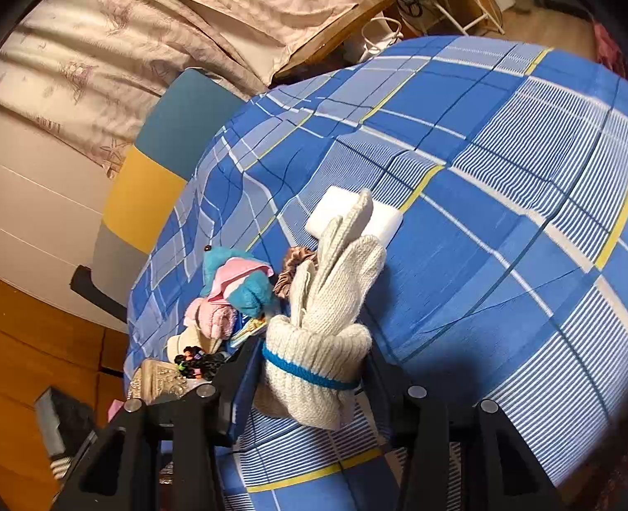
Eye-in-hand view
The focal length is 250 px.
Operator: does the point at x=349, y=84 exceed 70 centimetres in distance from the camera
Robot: no
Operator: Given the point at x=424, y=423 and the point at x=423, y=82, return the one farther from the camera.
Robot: The point at x=423, y=82 is the farther one.
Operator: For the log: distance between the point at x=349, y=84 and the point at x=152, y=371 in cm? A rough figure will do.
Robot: About 56 centimetres.
